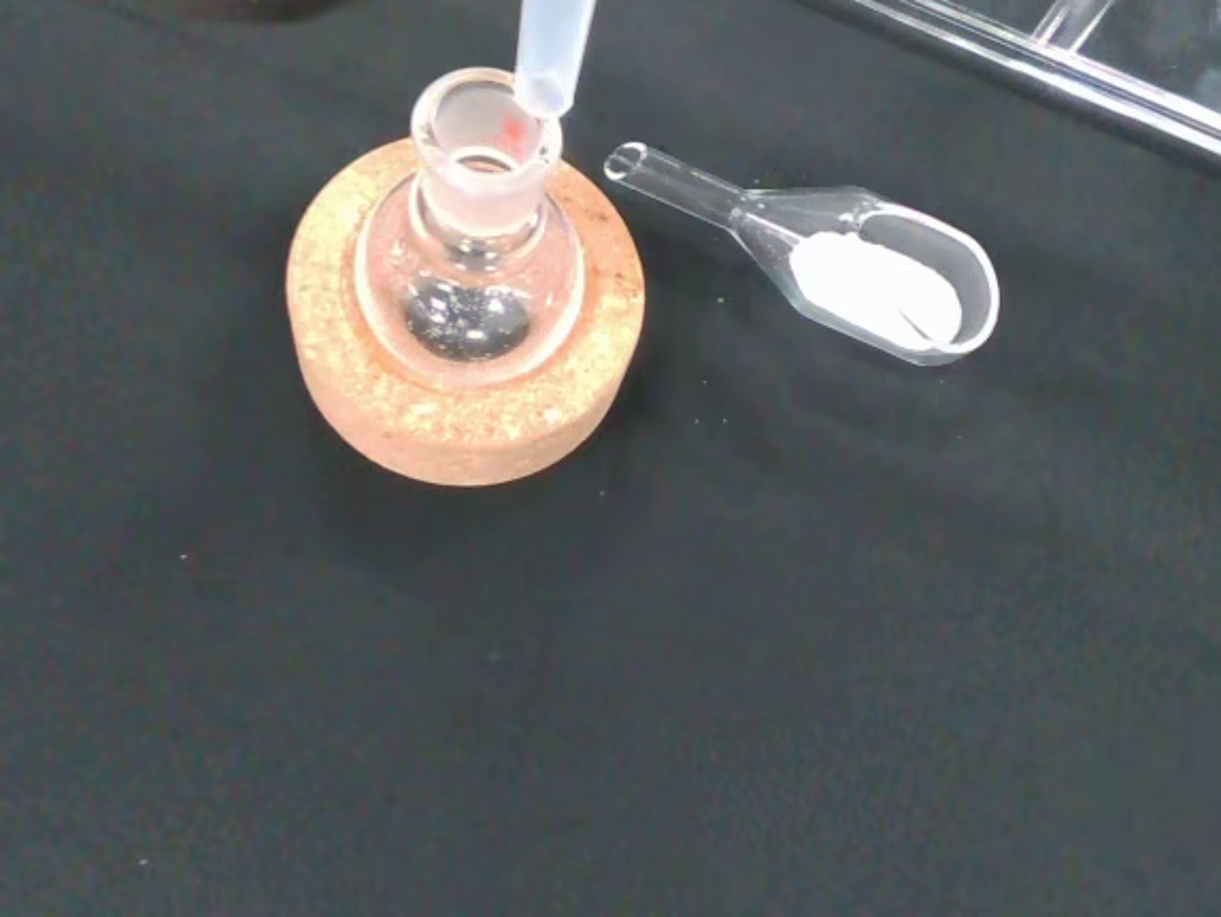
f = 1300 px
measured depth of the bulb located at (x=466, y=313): 27.9 centimeters
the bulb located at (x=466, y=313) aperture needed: 4.5 centimeters
